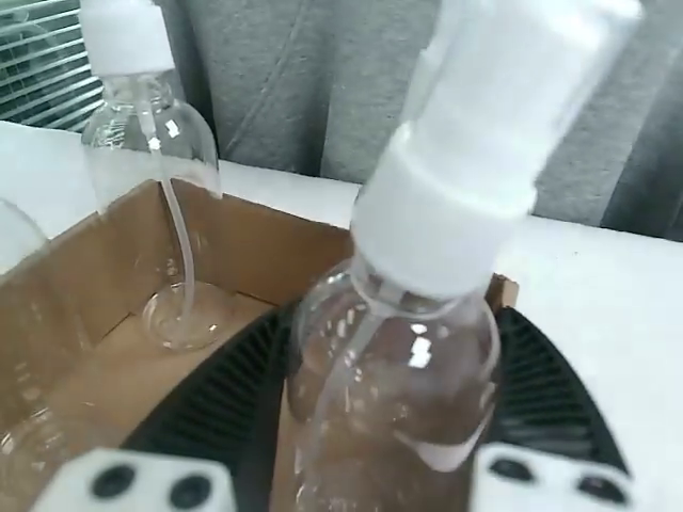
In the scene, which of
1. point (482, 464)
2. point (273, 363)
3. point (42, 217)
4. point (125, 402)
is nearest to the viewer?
point (482, 464)

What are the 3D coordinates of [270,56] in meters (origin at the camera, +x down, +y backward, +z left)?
(-0.138, -0.332, 0.056)

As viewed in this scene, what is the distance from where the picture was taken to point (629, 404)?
0.210 m

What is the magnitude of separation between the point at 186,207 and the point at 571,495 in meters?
0.174

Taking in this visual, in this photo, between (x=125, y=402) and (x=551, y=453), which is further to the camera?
(x=125, y=402)

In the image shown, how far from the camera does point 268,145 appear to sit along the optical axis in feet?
1.210

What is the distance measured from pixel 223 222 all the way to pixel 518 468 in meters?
0.170

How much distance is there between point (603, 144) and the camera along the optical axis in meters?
0.316

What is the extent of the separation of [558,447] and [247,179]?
1.006 ft

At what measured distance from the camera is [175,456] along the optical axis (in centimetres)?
8.0

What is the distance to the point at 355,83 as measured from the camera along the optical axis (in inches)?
12.83

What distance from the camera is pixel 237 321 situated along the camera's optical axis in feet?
0.753

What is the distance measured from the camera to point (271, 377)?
106mm

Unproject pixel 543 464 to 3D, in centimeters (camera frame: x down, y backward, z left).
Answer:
(3.3, -7.6, -3.0)

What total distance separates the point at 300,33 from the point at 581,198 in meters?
0.223

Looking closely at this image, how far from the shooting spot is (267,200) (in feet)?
1.087

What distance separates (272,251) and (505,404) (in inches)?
5.88

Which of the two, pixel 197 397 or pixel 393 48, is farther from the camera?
pixel 393 48

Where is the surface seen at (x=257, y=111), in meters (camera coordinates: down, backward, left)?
(-0.106, -0.354, 0.069)

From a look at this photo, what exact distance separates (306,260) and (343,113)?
0.156 m

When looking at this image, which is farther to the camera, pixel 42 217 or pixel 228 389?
pixel 42 217

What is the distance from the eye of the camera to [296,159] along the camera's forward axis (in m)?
0.377

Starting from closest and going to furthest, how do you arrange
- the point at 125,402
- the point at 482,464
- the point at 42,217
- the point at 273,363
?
the point at 482,464, the point at 273,363, the point at 125,402, the point at 42,217
